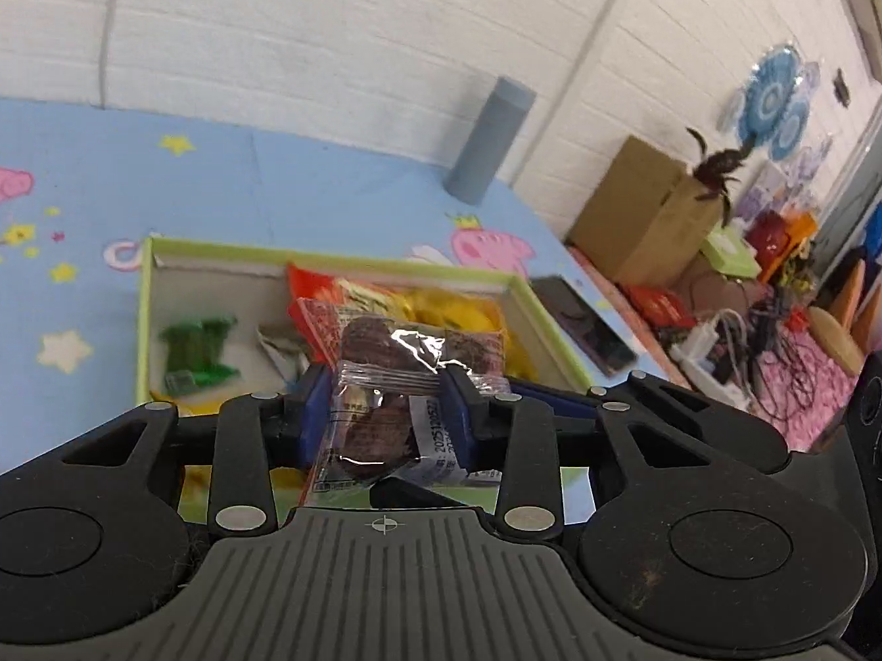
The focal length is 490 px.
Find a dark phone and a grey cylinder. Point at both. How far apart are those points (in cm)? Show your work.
Dark phone: pixel (561, 301), depth ≈ 56.6 cm
Grey cylinder: pixel (510, 102), depth ≈ 62.1 cm
Offset in the image plane ≈ 26.5 cm
Depth offset = 62.1 − 56.6 = 5.5 cm
Distance = √(offset in the image plane² + depth offset²) = √(26.5² + 5.5²) = 27.1 cm
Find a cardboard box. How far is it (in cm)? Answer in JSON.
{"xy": [645, 224], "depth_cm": 82.3}
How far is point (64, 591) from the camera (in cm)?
4.0
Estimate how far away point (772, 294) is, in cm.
113.0
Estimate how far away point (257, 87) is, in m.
0.588
